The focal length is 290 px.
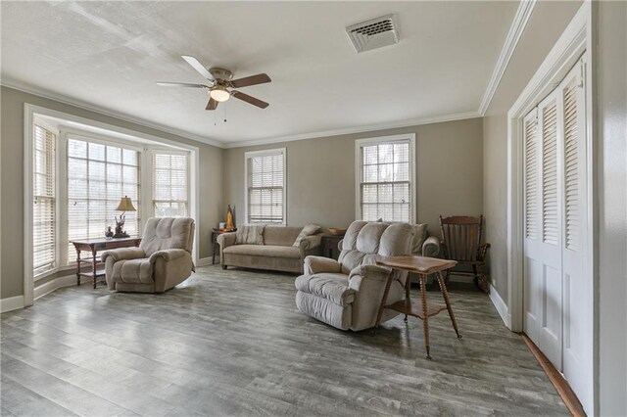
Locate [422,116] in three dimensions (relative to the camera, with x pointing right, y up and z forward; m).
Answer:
(1.83, 1.54, 4.88)

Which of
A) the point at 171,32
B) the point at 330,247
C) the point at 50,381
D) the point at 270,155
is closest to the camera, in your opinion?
the point at 50,381

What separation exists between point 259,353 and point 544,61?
3.07m

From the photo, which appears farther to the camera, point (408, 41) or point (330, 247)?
point (330, 247)

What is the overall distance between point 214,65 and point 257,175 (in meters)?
3.71

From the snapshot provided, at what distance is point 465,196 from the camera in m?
4.76

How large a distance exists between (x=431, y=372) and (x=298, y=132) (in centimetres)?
486

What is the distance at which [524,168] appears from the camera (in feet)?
9.15

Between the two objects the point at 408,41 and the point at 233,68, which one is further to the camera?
the point at 233,68

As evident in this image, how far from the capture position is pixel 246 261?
5.63 meters

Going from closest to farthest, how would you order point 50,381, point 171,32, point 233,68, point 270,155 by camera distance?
point 50,381
point 171,32
point 233,68
point 270,155

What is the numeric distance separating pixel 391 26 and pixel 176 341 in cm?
330

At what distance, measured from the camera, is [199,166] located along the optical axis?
6.29 metres

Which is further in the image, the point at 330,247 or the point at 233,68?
the point at 330,247

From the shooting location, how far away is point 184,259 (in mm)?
4523

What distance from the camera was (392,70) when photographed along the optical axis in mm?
3227

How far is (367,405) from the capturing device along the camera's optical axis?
174cm

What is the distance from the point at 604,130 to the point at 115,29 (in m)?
3.39

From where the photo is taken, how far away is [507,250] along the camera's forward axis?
2.98m

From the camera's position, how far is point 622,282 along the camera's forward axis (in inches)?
44.1

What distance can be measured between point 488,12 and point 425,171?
9.84 feet

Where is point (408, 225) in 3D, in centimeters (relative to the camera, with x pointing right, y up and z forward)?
(104, -19, 319)

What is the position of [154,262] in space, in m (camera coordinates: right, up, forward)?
(-2.23, -0.76, 4.07)
